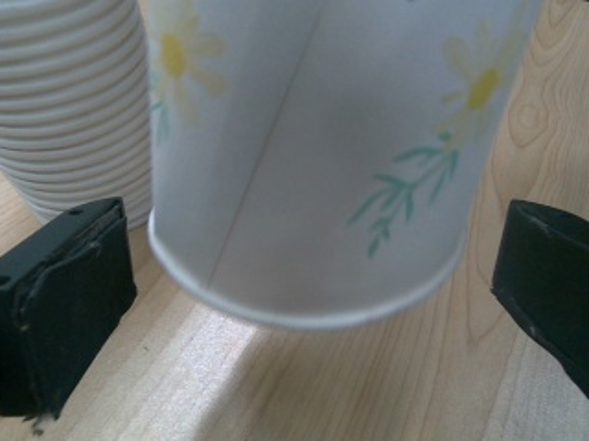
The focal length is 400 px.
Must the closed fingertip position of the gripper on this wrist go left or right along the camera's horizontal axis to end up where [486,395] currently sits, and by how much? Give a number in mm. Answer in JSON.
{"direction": "right", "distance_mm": 59}

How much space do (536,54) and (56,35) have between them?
31.3 centimetres

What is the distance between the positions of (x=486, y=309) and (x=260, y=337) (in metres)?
0.091

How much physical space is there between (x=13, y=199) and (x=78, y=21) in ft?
0.378

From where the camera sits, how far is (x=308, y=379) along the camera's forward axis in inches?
5.58

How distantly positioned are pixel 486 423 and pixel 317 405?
2.25 inches

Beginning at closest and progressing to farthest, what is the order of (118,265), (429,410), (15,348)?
(15,348), (118,265), (429,410)

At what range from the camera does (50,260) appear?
0.068m

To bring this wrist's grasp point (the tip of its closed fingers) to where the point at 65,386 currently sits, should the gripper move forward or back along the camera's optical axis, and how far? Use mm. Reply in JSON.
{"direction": "back", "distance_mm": 42}

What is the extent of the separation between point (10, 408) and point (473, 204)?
0.193 metres

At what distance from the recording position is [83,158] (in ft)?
0.475

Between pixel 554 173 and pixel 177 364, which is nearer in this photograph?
pixel 177 364

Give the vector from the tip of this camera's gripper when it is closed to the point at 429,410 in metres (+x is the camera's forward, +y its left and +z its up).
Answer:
(0.025, -0.038, -0.063)

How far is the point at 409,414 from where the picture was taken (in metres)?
0.135

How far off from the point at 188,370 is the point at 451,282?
0.365 ft

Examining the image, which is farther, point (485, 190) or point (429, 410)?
point (485, 190)

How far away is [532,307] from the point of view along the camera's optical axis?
0.084 metres

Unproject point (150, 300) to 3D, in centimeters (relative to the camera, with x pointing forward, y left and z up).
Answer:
(15.9, 5.8, -3.2)

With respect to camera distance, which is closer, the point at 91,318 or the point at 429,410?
the point at 91,318

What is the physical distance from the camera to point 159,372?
14.2 cm

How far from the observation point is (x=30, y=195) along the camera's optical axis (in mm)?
158

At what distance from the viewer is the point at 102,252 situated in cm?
8.0

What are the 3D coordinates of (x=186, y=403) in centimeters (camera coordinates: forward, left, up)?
(13.5, 3.7, -6.3)

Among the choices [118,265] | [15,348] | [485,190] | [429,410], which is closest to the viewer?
[15,348]

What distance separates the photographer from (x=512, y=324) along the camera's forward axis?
157mm

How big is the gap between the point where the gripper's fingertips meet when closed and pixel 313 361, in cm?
6.0

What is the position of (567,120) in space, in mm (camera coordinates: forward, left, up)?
(243, -166, 61)
